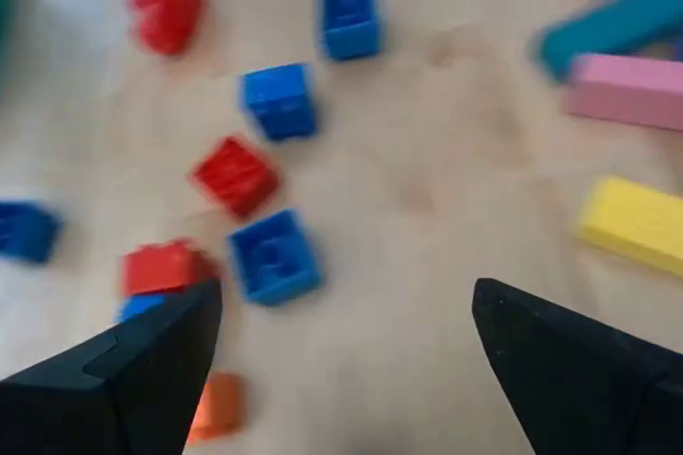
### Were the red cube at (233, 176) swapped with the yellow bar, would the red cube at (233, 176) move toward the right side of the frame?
Yes.

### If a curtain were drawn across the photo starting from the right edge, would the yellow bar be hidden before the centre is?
Yes.

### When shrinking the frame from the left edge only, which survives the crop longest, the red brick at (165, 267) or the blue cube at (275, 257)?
The blue cube.

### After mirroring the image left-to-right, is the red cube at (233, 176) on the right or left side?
Right.

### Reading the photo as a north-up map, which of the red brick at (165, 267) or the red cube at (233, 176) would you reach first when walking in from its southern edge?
The red brick.

